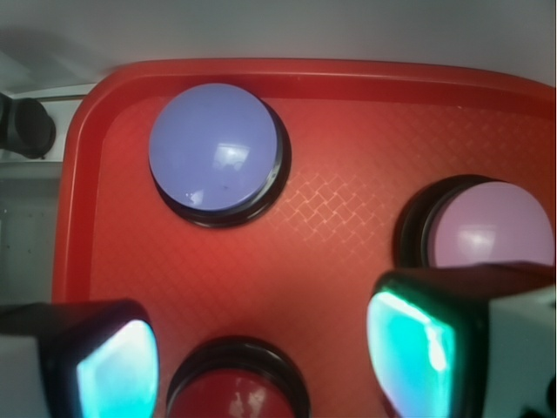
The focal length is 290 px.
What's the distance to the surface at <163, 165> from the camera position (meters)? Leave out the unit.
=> 0.161
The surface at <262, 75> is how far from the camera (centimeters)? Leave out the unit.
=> 18.5
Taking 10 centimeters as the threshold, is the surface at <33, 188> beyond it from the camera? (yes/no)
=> yes
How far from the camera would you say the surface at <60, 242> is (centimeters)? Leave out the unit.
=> 17.8
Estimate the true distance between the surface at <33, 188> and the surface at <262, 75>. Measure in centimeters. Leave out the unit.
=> 19.2
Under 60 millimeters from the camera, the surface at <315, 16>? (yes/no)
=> no
